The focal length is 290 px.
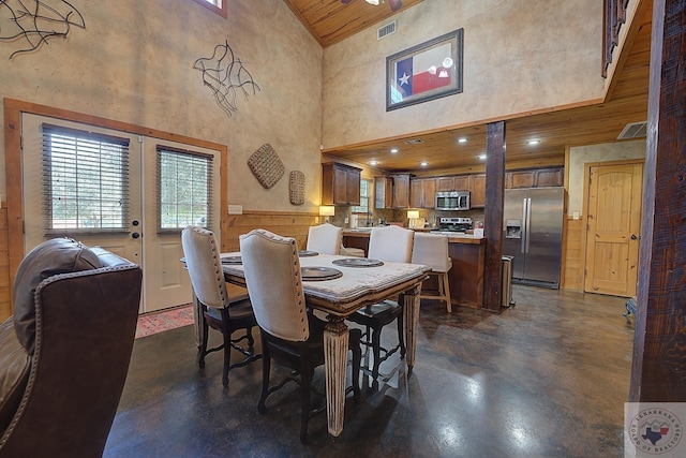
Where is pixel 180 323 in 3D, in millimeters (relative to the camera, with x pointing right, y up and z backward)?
(-1772, -1029, -3121)

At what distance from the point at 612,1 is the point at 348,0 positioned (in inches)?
93.8

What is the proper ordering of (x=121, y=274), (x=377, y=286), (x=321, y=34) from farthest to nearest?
1. (x=321, y=34)
2. (x=377, y=286)
3. (x=121, y=274)

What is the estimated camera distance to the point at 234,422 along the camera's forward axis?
5.28 ft

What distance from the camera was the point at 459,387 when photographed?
6.41ft

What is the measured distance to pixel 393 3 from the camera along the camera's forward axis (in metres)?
2.58

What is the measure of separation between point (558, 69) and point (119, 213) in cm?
522

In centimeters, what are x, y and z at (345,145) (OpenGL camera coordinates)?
(5, 152, -521)

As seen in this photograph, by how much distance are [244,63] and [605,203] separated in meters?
5.96

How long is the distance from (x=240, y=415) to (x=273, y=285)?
872 millimetres

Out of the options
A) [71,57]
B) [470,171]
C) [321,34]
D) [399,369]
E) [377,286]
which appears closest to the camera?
[377,286]

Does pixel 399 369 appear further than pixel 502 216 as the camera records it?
No

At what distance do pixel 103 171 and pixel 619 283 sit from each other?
7071 mm

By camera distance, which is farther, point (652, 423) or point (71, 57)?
point (71, 57)

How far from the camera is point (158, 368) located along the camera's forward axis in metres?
2.17

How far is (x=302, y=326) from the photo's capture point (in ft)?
4.64

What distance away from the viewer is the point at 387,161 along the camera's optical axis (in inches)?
247

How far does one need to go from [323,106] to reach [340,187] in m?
1.59

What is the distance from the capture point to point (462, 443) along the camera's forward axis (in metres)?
1.47

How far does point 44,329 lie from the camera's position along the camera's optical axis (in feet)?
2.52

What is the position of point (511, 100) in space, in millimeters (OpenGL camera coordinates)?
(2100, 1600, -3559)

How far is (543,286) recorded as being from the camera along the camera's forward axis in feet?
16.1

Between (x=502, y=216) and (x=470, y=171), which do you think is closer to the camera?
(x=502, y=216)
